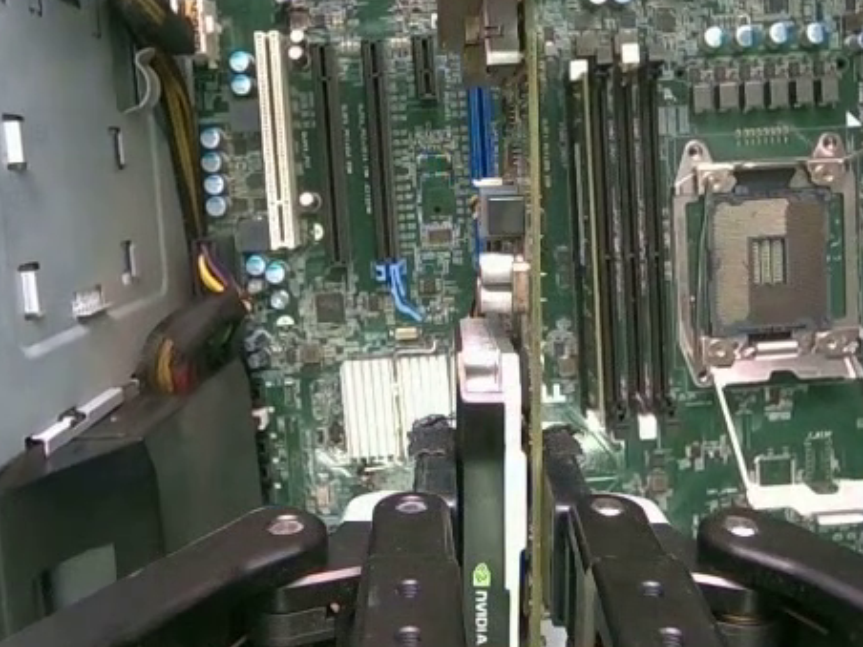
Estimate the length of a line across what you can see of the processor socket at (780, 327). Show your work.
True size: about 13.8 cm
Endpoints: (749, 160), (816, 520)
Apparent size = sqrt((816 - 749)^2 + (520 - 160)^2) = 366 px
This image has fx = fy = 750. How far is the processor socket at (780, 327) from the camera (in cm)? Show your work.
Depth = focal length * true size / apparent size = 750 * 13.8 / 366 = 28.3 cm
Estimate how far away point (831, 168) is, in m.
0.307
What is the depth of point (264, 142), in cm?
29.6
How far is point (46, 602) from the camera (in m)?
0.180
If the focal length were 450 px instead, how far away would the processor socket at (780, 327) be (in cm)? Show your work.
Depth = focal length * true size / apparent size = 450 * 13.8 / 366 = 17.0 cm
